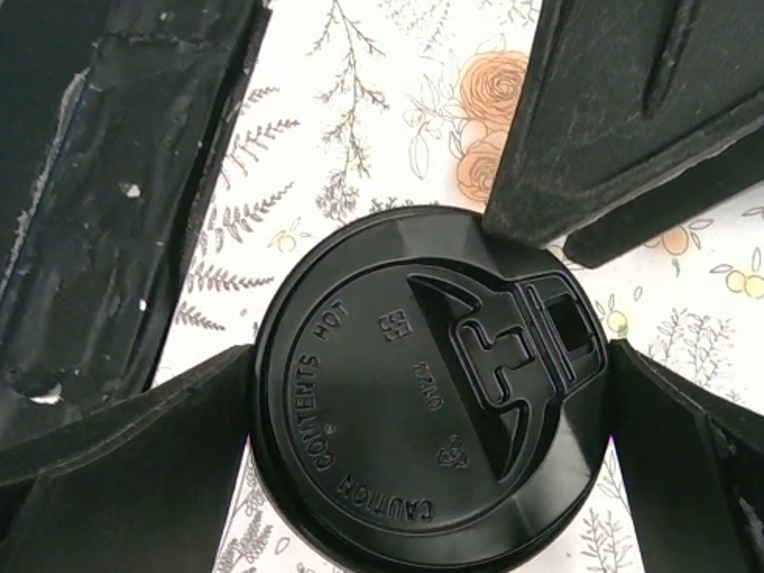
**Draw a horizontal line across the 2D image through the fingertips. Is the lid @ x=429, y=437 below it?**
yes

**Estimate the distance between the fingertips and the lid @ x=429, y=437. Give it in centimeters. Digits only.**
2.5

